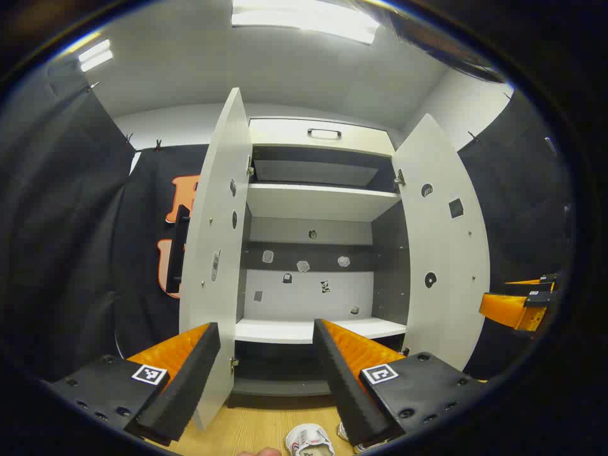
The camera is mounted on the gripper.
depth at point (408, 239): 0.58 m
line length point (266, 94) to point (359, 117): 1.28 m
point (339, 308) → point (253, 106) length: 2.71 m
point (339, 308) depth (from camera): 0.74 m
